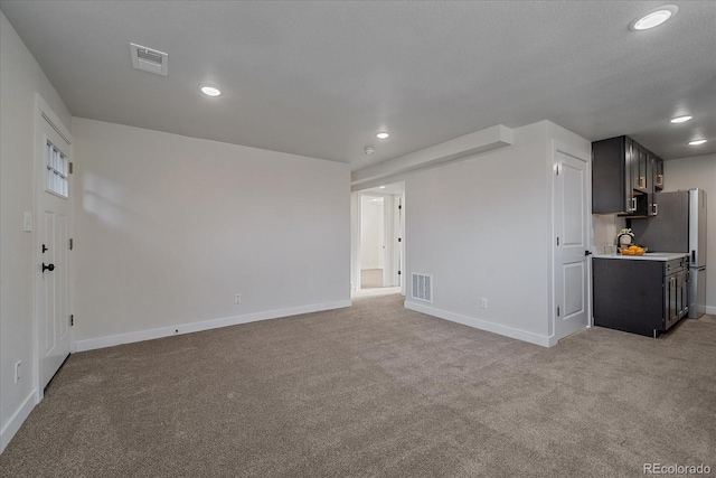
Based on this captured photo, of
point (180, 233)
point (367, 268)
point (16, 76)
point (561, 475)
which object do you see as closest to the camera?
point (561, 475)

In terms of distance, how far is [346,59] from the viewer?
2236 millimetres

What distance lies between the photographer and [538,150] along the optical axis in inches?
138

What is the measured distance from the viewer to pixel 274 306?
15.2ft

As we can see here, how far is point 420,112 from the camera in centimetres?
319

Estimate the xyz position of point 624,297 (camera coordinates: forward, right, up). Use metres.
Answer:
(3.89, 3.24, -0.71)

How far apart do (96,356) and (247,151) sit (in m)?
2.87

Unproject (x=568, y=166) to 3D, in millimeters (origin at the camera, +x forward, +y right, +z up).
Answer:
(3795, 2498, 861)

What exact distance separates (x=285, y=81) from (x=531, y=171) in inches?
109

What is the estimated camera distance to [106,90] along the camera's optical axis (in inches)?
107

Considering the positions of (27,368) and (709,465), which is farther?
(27,368)

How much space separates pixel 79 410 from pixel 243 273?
2331 mm

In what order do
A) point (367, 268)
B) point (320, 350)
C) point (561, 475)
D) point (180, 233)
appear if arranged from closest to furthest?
point (561, 475)
point (320, 350)
point (180, 233)
point (367, 268)

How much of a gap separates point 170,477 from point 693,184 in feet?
23.7

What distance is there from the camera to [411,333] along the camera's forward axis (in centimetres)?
391

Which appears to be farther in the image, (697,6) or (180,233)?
(180,233)

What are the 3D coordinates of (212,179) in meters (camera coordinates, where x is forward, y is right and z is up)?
(4.14, -1.89, 0.77)

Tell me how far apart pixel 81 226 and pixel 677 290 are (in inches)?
273

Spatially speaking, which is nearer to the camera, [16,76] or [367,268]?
[16,76]

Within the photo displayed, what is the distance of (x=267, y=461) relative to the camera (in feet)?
5.48

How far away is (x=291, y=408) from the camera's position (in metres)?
2.20

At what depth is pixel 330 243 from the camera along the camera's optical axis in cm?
521

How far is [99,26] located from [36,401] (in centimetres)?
250
